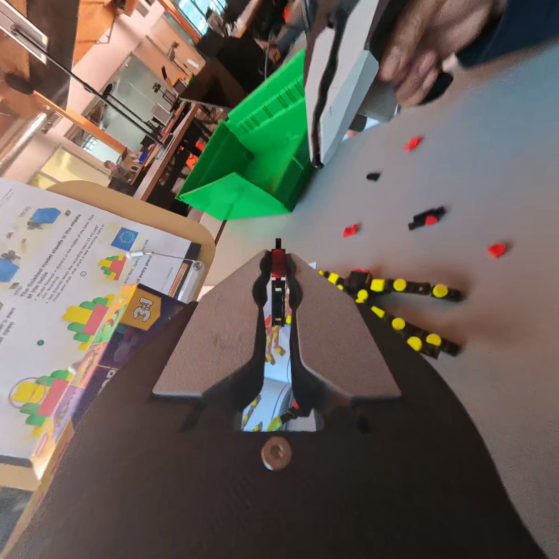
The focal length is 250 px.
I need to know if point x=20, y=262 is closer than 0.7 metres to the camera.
Yes
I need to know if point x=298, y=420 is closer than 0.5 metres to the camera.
Yes
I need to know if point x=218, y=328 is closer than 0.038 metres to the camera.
No
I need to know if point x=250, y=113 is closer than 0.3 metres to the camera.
No
